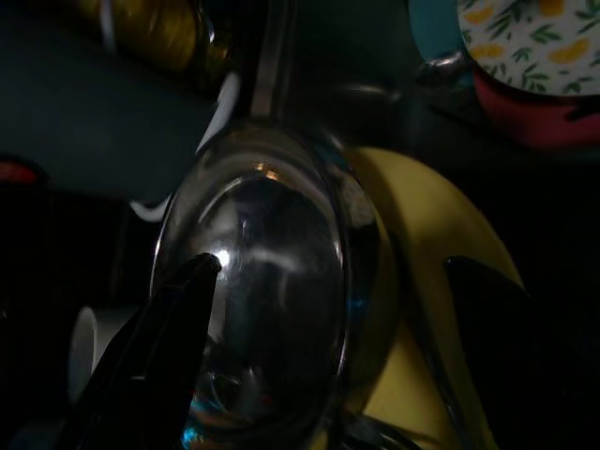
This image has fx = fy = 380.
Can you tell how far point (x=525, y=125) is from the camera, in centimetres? 28 centimetres
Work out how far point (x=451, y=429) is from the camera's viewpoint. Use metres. 0.15 metres
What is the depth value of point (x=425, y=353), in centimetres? 17 centimetres
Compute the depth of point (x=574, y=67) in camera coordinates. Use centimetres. 23 centimetres
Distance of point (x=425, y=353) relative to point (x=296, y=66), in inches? 12 inches
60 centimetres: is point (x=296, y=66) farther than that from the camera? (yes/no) no
